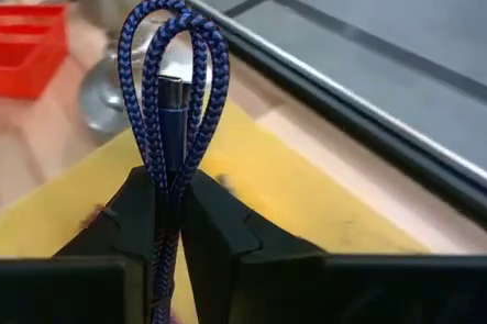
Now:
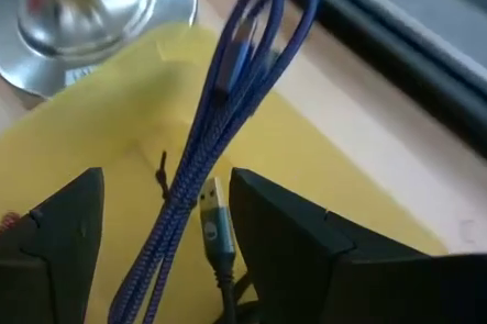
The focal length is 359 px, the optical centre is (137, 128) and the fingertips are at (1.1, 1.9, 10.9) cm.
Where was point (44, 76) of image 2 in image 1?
[116, 123]
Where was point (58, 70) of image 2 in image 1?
[125, 119]
